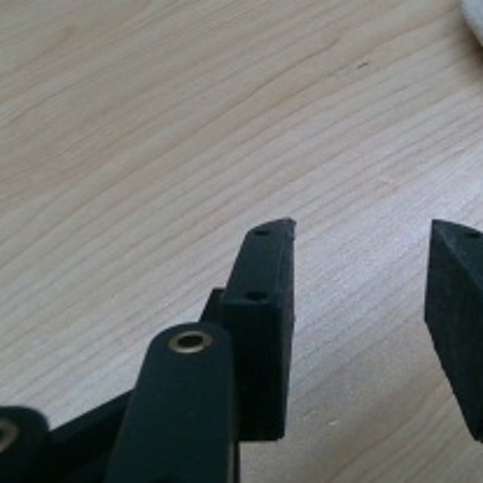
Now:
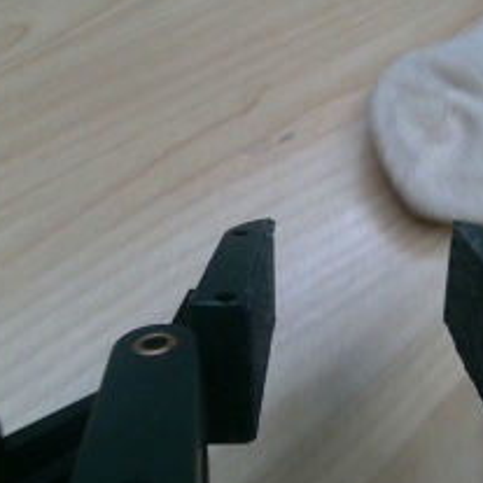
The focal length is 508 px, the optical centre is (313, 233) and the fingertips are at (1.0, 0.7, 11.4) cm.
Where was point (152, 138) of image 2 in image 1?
[257, 70]
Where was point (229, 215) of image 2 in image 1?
[322, 120]
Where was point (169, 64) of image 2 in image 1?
[265, 16]
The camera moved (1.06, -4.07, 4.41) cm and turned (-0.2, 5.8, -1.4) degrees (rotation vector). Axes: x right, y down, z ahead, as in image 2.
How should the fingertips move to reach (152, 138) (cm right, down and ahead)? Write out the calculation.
Match in image 1: (257, 70)
Lens distortion: small
With the camera's turn undone = (257, 70) rotated by (0.2, -5.8, 1.4) degrees = (208, 63)
Shift in y = 63 - 138 = -75 px
Pixels from centre = 63 - 233 = -170 px
Depth = (focal length * move down - pixels from centre * move ahead) / shift = (508 * (-4.07) - (-170) * 4.41) / (-75) = (-2067.56 - (-749.7)) / (-75) = -1317.86 / (-75) = 17.6 cm
Right of the camera = (x - centre x) * depth / focal length = (152 - 313) * 17.6 / 508 = -5.6 cm
Down from the camera = (y - centre y) * depth / focal length = (138 - 233) * 17.6 / 508 = -3.3 cm
From the fingertips = (right, down, depth) - fingertips = (-5.6, -3.3, 17.6) - (1.0, 0.7, 11.4) = (-6.6, -4.0, 6.2) cm
Between the fingers? no
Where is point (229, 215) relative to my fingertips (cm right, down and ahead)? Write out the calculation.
Match in image 1: (322, 120)
Lens distortion: small
With the camera's turn undone = (322, 120) rotated by (0.2, -5.8, 1.4) degrees = (273, 117)
Shift in y = 117 - 215 = -98 px
Pixels from centre = 117 - 233 = -116 px
Depth = (focal length * move down - pixels from centre * move ahead) / shift = (508 * (-4.07) - (-116) * 4.41) / (-98) = (-2067.56 - (-511.56)) / (-98) = -1556 / (-98) = 15.9 cm
Right of the camera = (x - centre x) * depth / focal length = (229 - 313) * 15.9 / 508 = -2.6 cm
Down from the camera = (y - centre y) * depth / focal length = (215 - 233) * 15.9 / 508 = -0.6 cm
From the fingertips = (right, down, depth) - fingertips = (-2.6, -0.6, 15.9) - (1.0, 0.7, 11.4) = (-3.6, -1.3, 4.5) cm
Between the fingers? no
